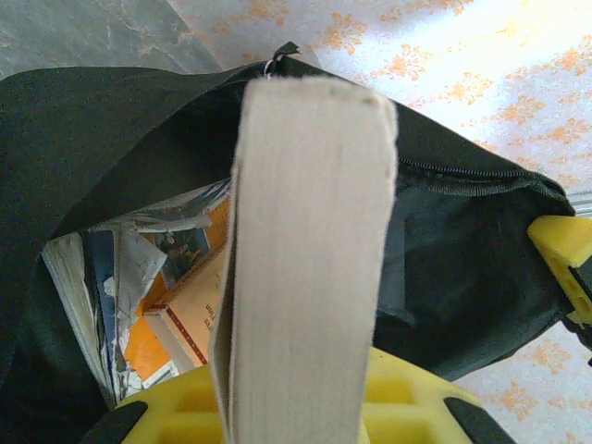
Q: Looking at this photo, what's the depth of the held book at (310, 260) (cm)? Answer in JSON.
A: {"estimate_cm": 4.5}
Q: Looking at this photo, what's the depth of the packed books at (177, 315) (cm)? Answer in JSON.
A: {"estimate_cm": 24.3}
Q: Looking at this photo, what's the depth of point (427, 30) (cm)? Answer in JSON.
A: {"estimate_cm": 41.9}
Q: Looking at this photo, what's the depth of point (276, 350) (cm)? Answer in JSON.
A: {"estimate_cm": 4.6}
Q: Looking at this photo, what's the depth of point (588, 174) (cm)? Answer in JSON.
A: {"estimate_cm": 61.7}
Q: Looking at this photo, what's the depth of point (550, 374) (cm)? Answer in JSON.
A: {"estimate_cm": 59.4}
Q: I'm wondering how far the packed books at (177, 315) is from point (550, 374). Measure in cm. Answer in JSON.
A: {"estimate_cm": 64.3}
Q: How far away does point (495, 293) sit from the point where this was shot (cm)? Answer in JSON.
A: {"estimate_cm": 25.2}
